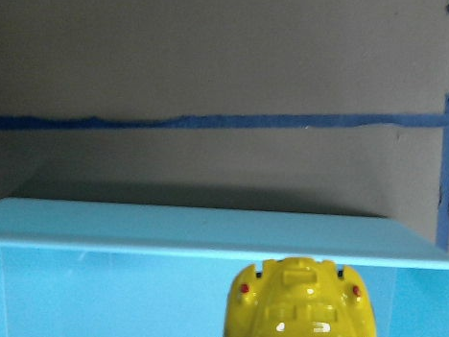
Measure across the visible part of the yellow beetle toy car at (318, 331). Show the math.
Real size ≈ 4.5 cm
Opposite edges: (224, 331), (375, 331)
Size in the image = 375 - 224 = 151 px
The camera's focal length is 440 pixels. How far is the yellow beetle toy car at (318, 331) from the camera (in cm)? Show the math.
Distance from the camera = focal length × real size / size in the image = 440 × 4.5 / 151 = 13.1 cm
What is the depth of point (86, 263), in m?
0.34
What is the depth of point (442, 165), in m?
0.33
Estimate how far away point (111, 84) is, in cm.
31.3
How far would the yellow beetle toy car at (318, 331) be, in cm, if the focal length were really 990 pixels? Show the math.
Distance from the camera = focal length × real size / size in the image = 990 × 4.5 / 151 = 29.5 cm
